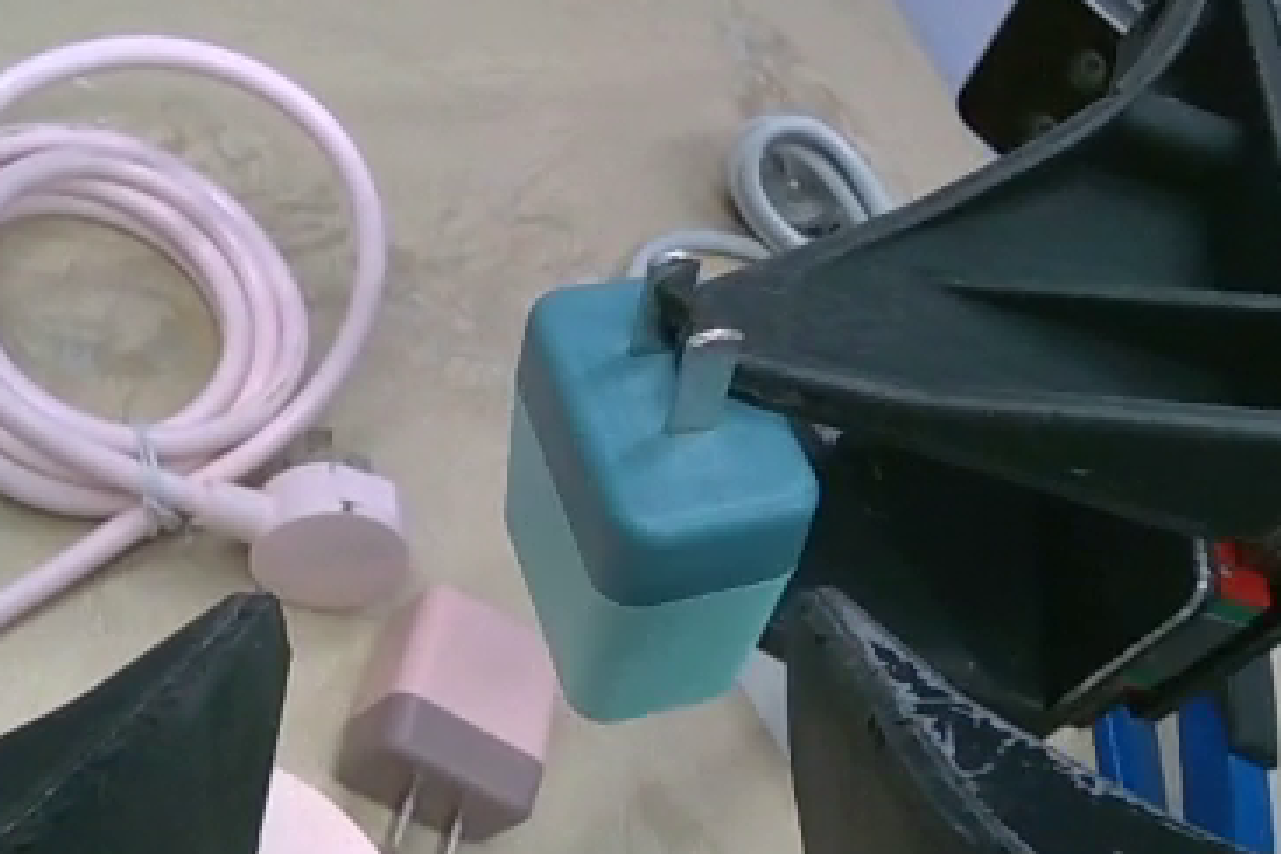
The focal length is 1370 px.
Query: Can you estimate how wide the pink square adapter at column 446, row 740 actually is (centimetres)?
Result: approx. 4.4 cm
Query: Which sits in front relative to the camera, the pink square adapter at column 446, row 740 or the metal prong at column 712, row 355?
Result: the metal prong
